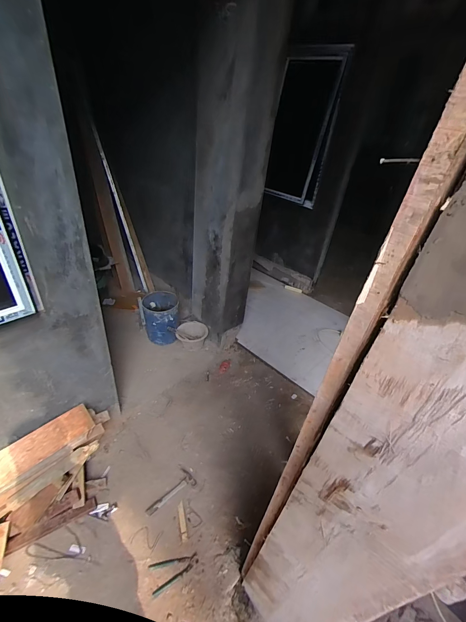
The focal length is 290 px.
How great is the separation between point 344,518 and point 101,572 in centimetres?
127.1

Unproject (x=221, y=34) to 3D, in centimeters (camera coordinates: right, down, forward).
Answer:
(-6.3, -145.3, 152.3)

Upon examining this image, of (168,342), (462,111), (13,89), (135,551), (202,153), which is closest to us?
(462,111)

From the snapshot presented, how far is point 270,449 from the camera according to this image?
6.609 ft

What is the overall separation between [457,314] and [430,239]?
104 mm

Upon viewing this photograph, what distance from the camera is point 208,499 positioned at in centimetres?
161.6

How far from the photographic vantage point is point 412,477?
0.49m

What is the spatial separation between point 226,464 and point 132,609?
29.41 inches

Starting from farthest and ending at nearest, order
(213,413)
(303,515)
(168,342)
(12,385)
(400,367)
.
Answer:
(168,342)
(213,413)
(12,385)
(303,515)
(400,367)

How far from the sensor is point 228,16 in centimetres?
145.5

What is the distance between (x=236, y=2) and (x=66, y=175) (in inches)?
48.09

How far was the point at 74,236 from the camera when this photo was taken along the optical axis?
1137 mm

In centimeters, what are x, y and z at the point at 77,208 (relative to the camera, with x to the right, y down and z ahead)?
(-59.8, -39.2, 111.5)

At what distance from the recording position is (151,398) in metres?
2.03

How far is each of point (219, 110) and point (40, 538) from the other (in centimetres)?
232.5

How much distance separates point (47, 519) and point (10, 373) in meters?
0.75

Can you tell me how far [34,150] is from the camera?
973 millimetres

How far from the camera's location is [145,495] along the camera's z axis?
1578 millimetres

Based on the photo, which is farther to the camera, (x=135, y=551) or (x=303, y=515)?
(x=135, y=551)

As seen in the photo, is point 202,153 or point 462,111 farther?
point 202,153

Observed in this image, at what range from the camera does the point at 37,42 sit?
2.972 ft

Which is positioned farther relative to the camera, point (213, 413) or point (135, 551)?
point (213, 413)

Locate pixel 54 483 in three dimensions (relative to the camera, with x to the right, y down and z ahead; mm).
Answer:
(-824, 797, 1339)
